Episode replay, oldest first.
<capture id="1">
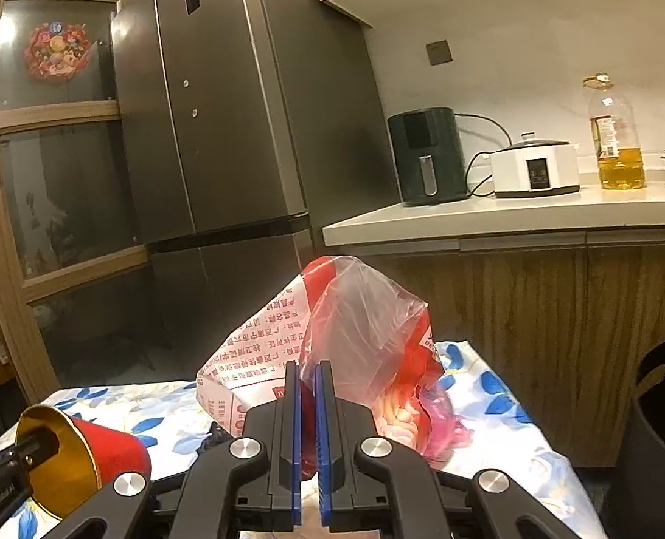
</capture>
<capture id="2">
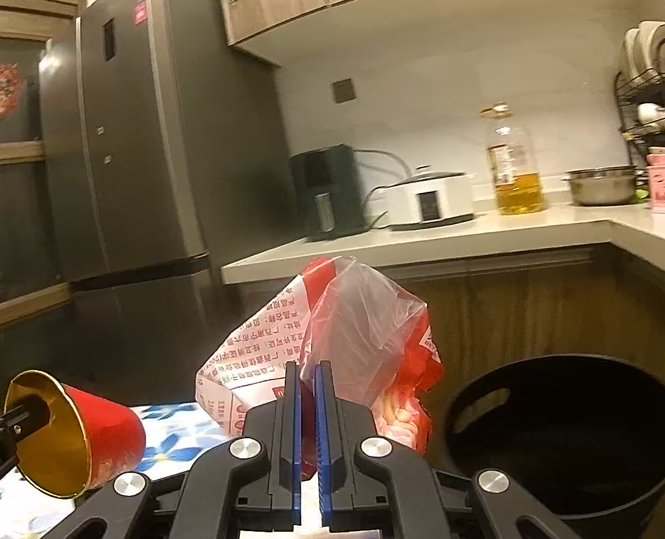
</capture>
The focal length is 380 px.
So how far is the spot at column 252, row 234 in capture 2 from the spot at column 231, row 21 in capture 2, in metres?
0.762 m
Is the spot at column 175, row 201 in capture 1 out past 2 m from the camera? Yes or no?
no
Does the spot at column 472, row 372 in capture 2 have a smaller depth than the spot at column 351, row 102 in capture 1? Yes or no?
yes
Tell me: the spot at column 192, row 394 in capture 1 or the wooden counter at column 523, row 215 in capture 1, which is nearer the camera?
the spot at column 192, row 394 in capture 1
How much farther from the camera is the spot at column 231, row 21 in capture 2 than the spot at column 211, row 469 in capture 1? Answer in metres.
0.983 m
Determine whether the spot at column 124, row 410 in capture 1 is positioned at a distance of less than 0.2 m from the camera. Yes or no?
no
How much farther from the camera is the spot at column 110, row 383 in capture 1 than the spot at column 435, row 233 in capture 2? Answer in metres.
0.322 m
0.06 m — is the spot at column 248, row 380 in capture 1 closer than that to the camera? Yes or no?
no
